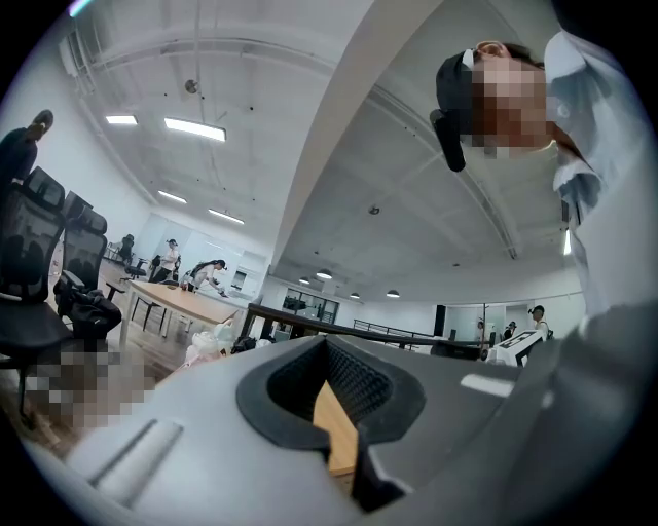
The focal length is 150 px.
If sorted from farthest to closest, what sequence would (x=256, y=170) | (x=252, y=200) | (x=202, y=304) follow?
1. (x=252, y=200)
2. (x=256, y=170)
3. (x=202, y=304)

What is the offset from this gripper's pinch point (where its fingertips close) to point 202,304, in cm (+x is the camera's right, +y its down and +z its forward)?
(-137.2, 44.9, 130.8)

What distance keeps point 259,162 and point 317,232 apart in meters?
2.67

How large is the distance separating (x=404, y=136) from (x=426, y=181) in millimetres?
957

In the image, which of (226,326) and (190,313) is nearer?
(226,326)

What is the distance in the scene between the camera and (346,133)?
195.7 centimetres

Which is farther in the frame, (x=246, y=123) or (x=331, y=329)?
(x=246, y=123)

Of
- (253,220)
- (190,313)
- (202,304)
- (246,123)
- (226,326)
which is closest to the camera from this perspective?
(226,326)

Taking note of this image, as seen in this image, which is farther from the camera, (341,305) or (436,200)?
(341,305)

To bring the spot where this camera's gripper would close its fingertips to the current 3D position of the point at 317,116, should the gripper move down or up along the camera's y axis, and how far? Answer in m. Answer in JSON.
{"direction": "up", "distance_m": 0.945}

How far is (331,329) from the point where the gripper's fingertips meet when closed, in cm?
122.6

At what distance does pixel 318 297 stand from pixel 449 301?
222.89 inches

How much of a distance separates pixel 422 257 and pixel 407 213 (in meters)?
2.26

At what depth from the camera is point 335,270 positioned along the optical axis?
7.01 metres

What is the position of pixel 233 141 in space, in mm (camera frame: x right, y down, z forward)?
(-1863, -2436, 2434)

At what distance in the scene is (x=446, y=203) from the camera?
2.56m

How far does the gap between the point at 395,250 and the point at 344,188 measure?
9.097 feet

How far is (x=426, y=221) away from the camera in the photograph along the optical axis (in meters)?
3.23

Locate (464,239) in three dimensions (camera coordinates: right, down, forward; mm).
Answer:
(3758, -534, 3319)

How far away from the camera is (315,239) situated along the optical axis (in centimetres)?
543.5

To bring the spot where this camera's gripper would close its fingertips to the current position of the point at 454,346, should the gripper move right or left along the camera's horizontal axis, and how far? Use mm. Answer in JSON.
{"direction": "right", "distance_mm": 790}

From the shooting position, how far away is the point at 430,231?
11.504 ft

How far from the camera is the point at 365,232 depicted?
14.222 feet

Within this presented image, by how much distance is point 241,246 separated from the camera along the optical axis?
16.838 feet

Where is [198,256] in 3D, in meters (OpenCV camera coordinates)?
(-4.291, -0.112, 4.423)

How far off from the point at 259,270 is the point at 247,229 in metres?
1.61

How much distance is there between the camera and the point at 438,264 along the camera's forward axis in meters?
4.71
